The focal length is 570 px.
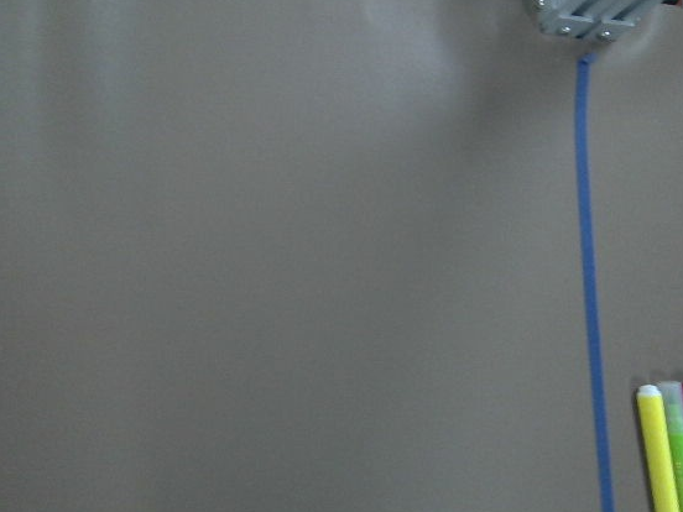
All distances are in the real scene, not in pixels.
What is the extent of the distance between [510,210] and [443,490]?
197 mm

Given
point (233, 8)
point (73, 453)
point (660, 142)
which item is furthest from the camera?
point (660, 142)

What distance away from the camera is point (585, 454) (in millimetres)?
397

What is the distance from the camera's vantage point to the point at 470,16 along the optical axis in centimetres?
41.3

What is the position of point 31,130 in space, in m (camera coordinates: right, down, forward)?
(-0.185, -0.075, 0.350)

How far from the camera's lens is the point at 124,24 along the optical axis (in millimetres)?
366

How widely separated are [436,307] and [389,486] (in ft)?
0.398

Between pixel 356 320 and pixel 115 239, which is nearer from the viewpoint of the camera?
pixel 115 239

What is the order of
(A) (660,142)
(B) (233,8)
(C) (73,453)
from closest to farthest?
1. (C) (73,453)
2. (B) (233,8)
3. (A) (660,142)

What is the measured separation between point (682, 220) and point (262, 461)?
353mm

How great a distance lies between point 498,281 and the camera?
0.397 metres

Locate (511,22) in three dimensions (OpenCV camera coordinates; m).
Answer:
(0.123, -0.169, 0.418)

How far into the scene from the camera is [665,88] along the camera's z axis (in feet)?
1.441

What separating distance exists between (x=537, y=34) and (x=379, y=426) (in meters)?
0.302

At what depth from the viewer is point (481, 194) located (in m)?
0.401

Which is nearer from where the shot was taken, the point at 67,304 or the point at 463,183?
the point at 67,304

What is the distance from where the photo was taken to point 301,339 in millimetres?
368

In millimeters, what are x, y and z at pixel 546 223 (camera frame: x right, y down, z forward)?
(147, -23, 409)

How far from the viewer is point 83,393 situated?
340mm

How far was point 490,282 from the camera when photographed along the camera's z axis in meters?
0.396

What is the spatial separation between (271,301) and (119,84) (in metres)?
0.164

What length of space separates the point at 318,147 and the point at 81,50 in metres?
0.156
